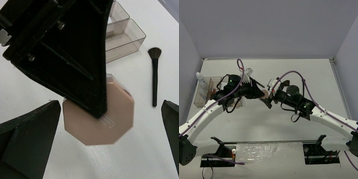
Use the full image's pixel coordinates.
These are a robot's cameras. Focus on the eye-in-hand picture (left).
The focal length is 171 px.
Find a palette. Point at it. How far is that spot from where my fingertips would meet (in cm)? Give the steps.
Where the fingertips would meet: at (109, 104), depth ≈ 14.9 cm
Palette: at (115, 122), depth ≈ 15.6 cm
Ahead = object depth - fingertip depth = 15.6 - 14.9 = 0.7 cm
Right of the fingertips ≈ 0.5 cm
Down from the fingertips ≈ 1.8 cm
Straight-line distance = sqrt(ahead^2 + right^2 + down^2) = sqrt(0.7^2 + 0.5^2 + 1.8^2) = 2.0 cm
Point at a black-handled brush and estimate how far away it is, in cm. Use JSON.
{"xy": [154, 78], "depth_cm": 46.2}
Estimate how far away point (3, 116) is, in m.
0.345
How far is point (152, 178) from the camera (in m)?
0.347
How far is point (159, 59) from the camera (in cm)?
51.5
